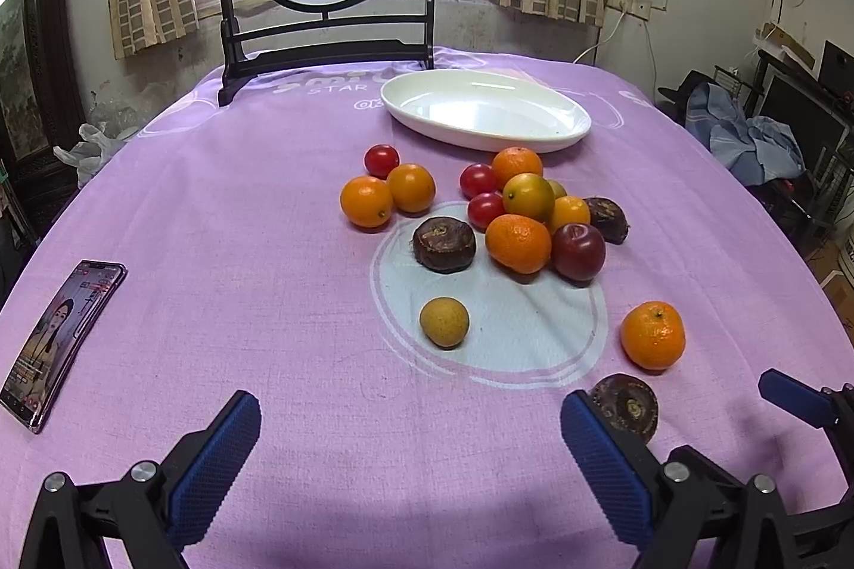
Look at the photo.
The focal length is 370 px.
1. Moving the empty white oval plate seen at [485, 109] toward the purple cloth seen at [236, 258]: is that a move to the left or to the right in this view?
left
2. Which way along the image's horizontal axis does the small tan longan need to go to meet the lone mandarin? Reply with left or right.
right
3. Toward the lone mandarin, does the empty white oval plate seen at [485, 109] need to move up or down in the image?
down
